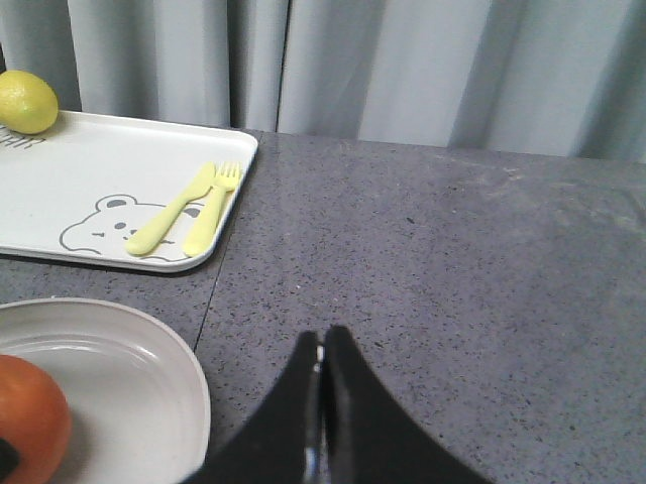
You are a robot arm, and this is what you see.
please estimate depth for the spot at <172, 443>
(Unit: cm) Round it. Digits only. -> 27
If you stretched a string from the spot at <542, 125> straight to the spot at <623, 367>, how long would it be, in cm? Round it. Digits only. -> 40
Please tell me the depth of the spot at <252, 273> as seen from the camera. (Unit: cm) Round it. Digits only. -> 40
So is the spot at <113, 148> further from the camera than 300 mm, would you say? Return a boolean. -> true
